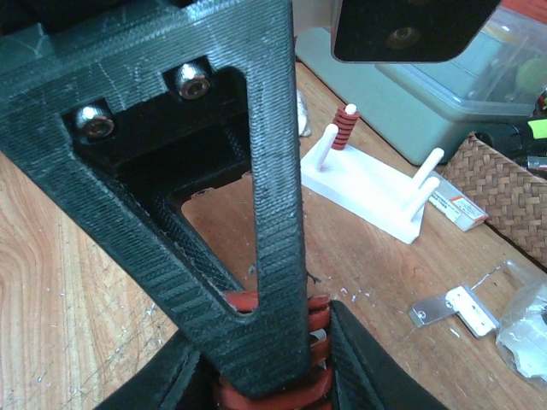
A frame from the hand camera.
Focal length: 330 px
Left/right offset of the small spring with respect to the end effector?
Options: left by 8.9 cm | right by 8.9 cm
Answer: right by 8.9 cm
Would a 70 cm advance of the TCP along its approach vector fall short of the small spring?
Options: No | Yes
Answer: No
